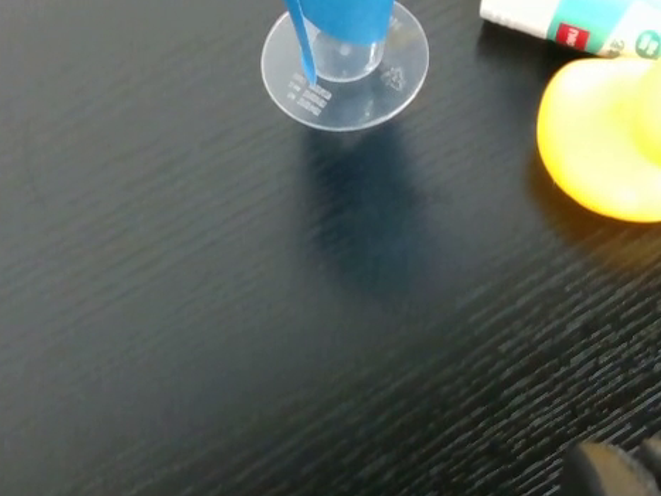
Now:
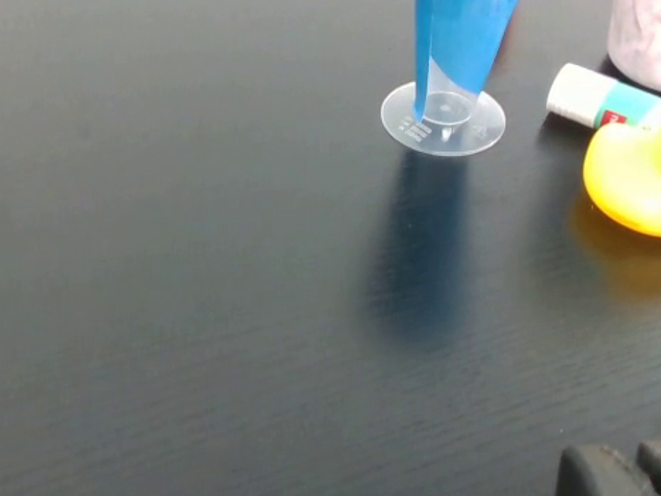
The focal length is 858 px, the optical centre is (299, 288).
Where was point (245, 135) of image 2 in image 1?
[91, 152]
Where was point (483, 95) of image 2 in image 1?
[394, 10]
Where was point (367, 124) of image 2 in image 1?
[247, 94]
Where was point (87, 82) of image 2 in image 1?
out of view
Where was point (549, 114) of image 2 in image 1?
[486, 23]
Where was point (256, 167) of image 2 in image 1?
[114, 208]
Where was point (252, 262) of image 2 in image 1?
[129, 376]
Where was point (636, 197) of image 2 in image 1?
[609, 185]
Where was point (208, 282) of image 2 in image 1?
[78, 423]
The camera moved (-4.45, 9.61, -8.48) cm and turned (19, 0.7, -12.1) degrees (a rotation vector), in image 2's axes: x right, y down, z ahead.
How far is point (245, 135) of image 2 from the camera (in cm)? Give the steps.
Same point in image 1: (91, 152)
Lens distortion: small
Corrected for the turn = (91, 152) rotated by (-19, -0.7, 12.1) degrees = (84, 395)
Shift in y = 395 - 135 = 260 px
Pixels from centre = 395 - 288 = 107 px
Depth = (focal length * move down - pixels from centre * move ahead) / shift = (858 * 9.61 - 107 * (-8.48)) / 260 = (8245.38 - (-907.36)) / 260 = 9152.74 / 260 = 35.2 cm
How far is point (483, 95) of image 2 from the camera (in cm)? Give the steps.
Same point in image 1: (394, 10)
Lens distortion: small
Corrected for the turn = (394, 10) rotated by (-19, -0.7, 12.1) degrees = (404, 325)
Shift in y = 325 - 95 = 230 px
Pixels from centre = 325 - 288 = 37 px
Depth = (focal length * move down - pixels from centre * move ahead) / shift = (858 * 9.61 - 37 * (-8.48)) / 230 = (8245.38 - (-313.76)) / 230 = 8559.14 / 230 = 37.2 cm
